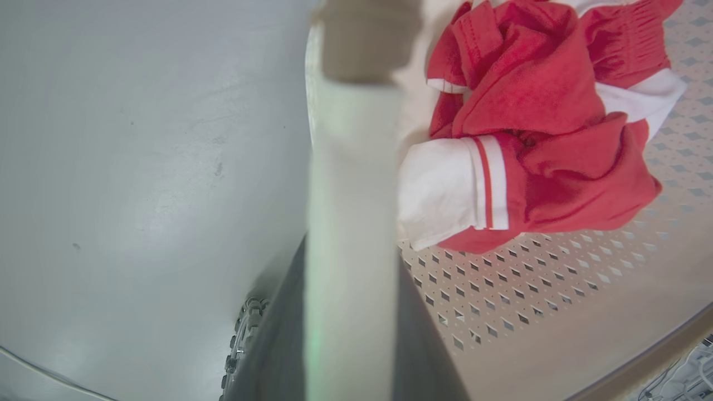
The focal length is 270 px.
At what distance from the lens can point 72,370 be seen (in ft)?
1.498

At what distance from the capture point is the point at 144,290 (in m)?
0.418

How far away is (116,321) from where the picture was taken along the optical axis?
433 mm

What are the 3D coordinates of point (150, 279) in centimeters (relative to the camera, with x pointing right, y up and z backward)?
(-31.5, -13.6, -41.2)

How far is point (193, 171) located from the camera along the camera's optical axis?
348mm

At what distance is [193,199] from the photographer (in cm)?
37.0

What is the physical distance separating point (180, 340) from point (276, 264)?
0.237 metres

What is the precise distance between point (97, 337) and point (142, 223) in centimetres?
25.9

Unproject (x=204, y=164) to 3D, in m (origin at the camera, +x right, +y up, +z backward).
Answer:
(-0.189, 0.034, -0.341)

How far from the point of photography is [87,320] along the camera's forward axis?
420mm

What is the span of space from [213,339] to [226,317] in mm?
64

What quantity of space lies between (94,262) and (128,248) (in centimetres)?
5.4

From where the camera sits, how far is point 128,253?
385 millimetres

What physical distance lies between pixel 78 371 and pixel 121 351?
0.100 meters

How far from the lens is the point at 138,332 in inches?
17.80

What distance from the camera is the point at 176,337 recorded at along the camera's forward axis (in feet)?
1.556

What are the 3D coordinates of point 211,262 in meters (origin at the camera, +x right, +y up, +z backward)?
(-0.223, -0.111, -0.423)
